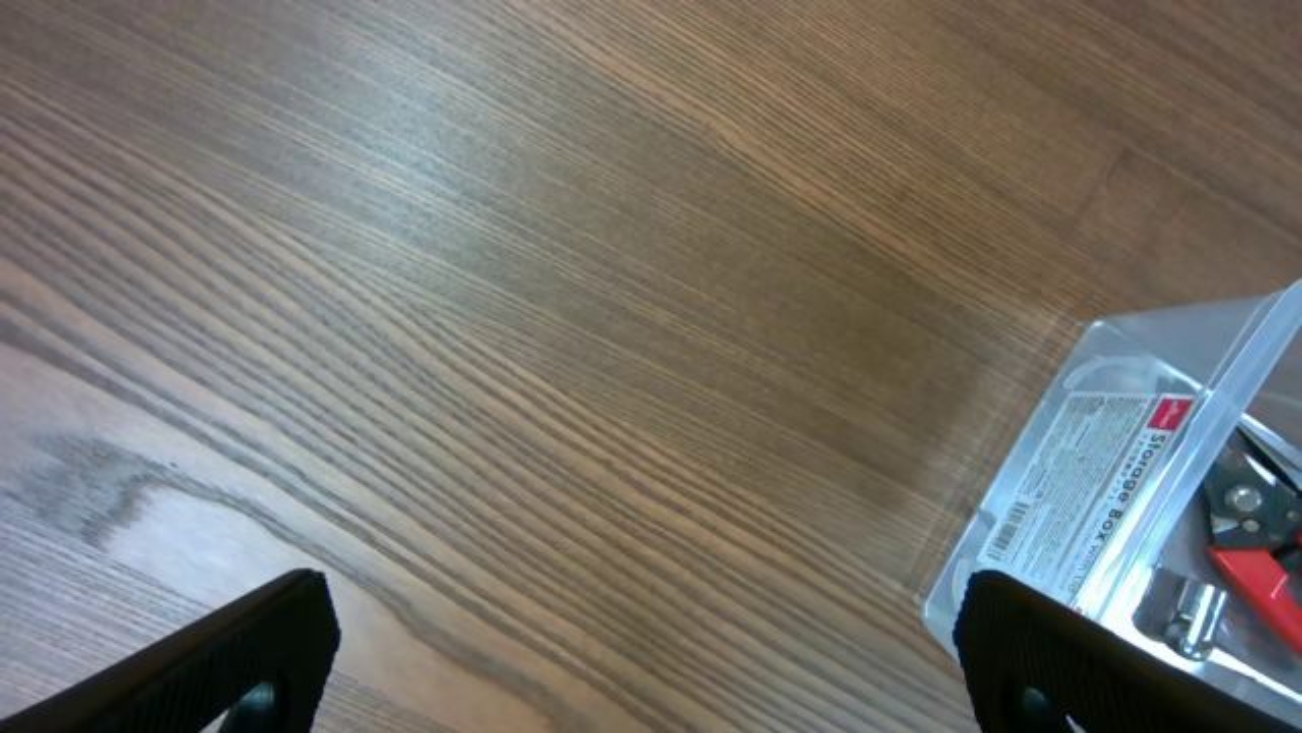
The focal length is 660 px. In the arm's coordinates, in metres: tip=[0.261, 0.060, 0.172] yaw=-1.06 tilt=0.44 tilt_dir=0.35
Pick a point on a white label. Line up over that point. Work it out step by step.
White label: at (1109, 434)
Where the gripper would land: (617, 436)
Error right in the image ≈ 0.179 m
Error up in the image ≈ 0.008 m
Image right, in the arm's axes = (cos(yaw), sin(yaw)) = (cos(-1.06), sin(-1.06)) = (0.489, -0.872)
Image up, in the arm's axes = (-sin(yaw), cos(yaw)) = (0.872, 0.489)
Move = error right * image right + error up * image up = 0.179 * (0.489, -0.872) + 0.008 * (0.872, 0.489) = (0.095, -0.152) m
Target = tip + move = (0.261, 0.060) + (0.095, -0.152) = (0.356, -0.092) m
Distance to move = sqrt(0.095^2 + (-0.152)^2) = 0.179 m
Lined up before moving (within 0.02 m)? 0.179 >= 0.02, so no
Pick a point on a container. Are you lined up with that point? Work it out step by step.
Container: at (1087, 526)
Where the gripper would land: (617, 436)
Error right in the image ≈ 0.161 m
Error up in the image ≈ -0.022 m
Image right, in the arm's axes = (cos(yaw), sin(yaw)) = (cos(-1.06), sin(-1.06)) = (0.489, -0.872)
Image up, in the arm's axes = (-sin(yaw), cos(yaw)) = (0.872, 0.489)
Move = error right * image right + error up * image up = 0.161 * (0.489, -0.872) + (-0.022) * (0.872, 0.489) = (0.060, -0.151) m
Target = tip + move = (0.261, 0.060) + (0.060, -0.151) = (0.321, -0.091) m
Distance to move = sqrt(0.060^2 + (-0.151)^2) = 0.162 m
Lined up (within 0.02 m)? 0.162 >= 0.02, so no
